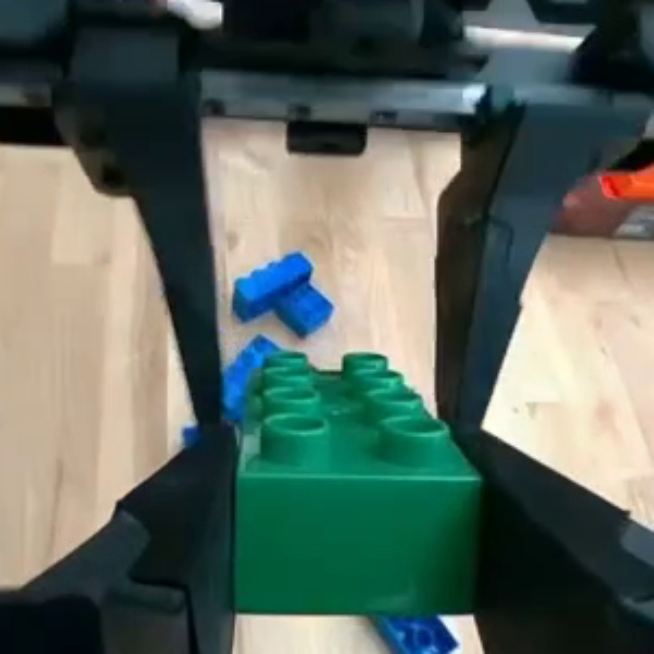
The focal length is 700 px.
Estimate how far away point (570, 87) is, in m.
0.161
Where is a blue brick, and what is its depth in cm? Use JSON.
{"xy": [305, 309], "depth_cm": 55.0}
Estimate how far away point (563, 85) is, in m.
0.161
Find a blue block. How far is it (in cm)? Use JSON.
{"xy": [285, 272], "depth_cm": 54.9}
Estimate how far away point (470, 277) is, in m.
0.155
